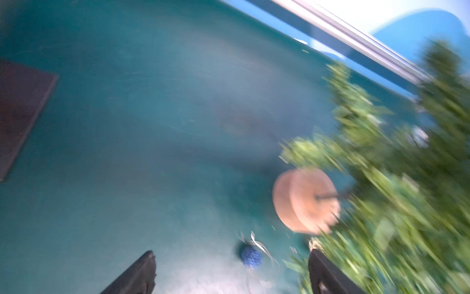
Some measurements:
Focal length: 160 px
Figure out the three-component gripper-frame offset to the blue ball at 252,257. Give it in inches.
Right 1 in / down 6 in / forward 4 in.
